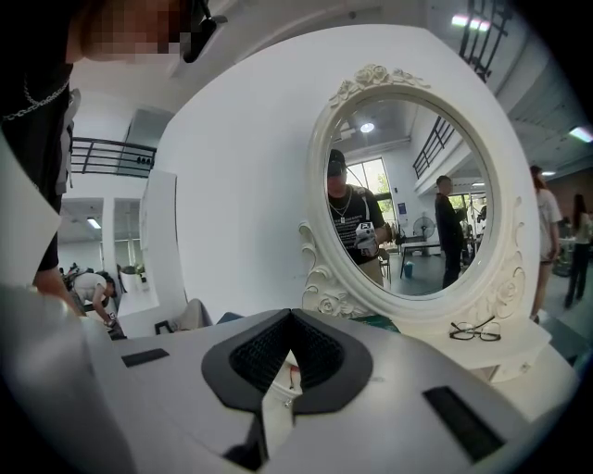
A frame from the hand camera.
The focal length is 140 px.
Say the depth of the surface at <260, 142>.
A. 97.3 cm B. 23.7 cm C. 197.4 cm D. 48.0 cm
D
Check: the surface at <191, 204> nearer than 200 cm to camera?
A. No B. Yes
B
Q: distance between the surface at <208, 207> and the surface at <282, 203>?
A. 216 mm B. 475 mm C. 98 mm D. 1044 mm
B
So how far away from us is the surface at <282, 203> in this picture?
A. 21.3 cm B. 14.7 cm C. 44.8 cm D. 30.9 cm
C
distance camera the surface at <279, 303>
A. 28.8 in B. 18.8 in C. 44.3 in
B
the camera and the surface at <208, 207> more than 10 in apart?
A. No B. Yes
B
